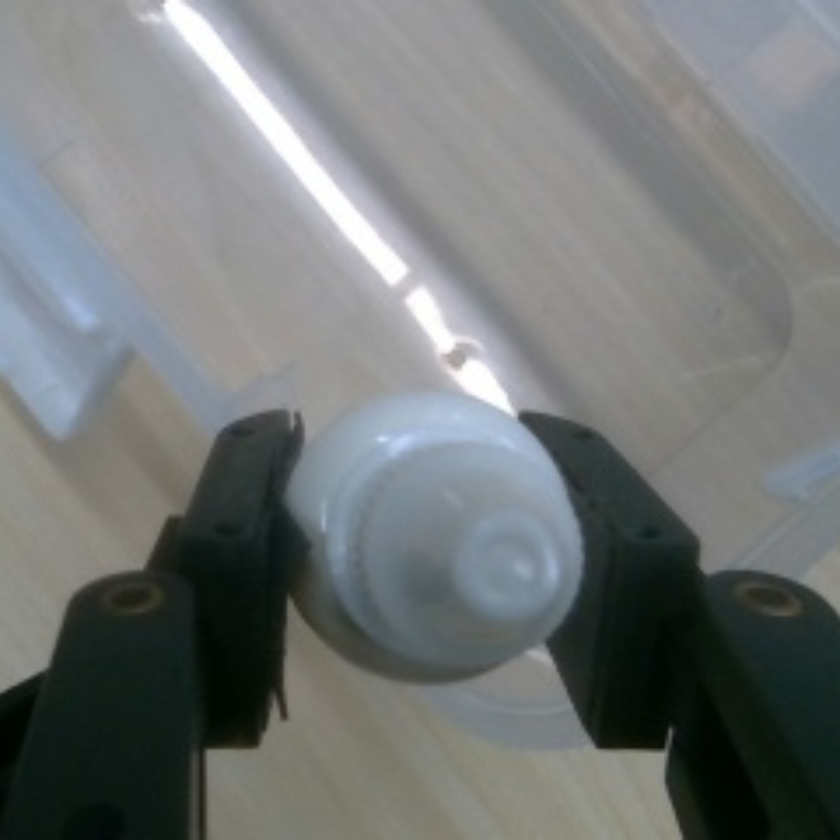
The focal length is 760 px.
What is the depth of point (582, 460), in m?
0.093
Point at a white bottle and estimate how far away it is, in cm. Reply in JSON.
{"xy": [428, 498], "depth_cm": 7.4}
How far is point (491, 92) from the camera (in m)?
0.264
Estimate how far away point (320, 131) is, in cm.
26.1
